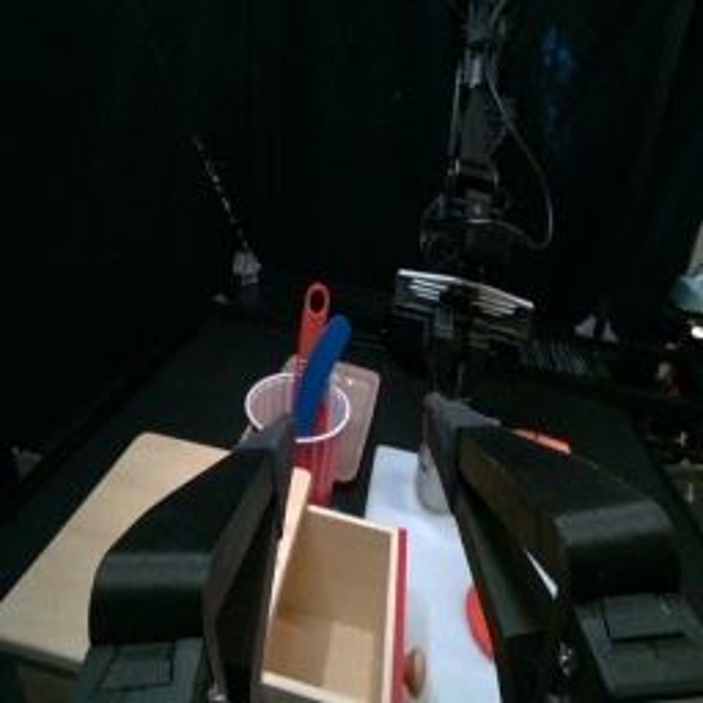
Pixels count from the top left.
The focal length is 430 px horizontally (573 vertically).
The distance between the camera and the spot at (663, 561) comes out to 6.2 cm.
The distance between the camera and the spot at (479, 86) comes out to 51.2 cm.
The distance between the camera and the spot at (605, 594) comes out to 6.2 cm.
